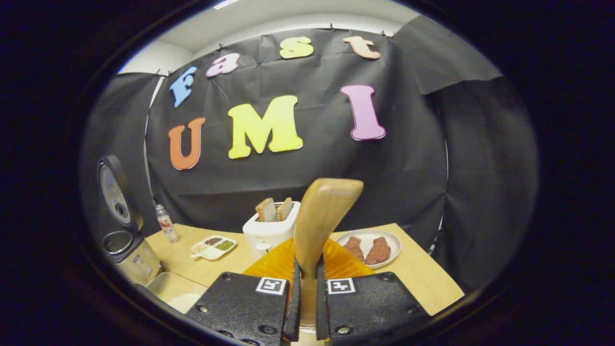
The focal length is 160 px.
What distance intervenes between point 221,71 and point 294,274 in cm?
106.7

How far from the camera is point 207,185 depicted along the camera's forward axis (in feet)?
2.158

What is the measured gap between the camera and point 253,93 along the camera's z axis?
2.078 feet

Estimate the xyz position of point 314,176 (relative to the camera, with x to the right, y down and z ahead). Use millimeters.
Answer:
(28, 0, 657)

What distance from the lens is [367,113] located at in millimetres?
612

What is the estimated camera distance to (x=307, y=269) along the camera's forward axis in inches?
3.41

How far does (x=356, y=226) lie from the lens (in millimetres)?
688

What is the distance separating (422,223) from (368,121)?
684 millimetres

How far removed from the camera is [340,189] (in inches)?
3.07

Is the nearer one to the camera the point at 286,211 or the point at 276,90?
the point at 286,211

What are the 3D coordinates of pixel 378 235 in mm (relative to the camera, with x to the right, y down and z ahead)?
(224, 211, 420)

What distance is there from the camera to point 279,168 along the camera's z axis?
65.7 cm

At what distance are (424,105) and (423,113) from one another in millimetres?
61

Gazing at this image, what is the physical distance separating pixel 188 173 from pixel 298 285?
869 millimetres

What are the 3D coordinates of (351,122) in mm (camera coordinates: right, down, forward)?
(191, -270, 624)

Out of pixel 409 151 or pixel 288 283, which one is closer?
pixel 288 283

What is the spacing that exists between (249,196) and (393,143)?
72.4 centimetres

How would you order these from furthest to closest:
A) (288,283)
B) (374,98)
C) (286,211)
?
(374,98) > (286,211) > (288,283)

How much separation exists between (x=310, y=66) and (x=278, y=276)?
2.947 feet

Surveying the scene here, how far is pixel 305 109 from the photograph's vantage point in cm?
63.6

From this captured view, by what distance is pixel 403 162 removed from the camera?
2.108 feet

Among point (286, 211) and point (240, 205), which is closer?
point (286, 211)

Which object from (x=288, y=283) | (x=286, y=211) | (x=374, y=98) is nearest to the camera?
(x=288, y=283)
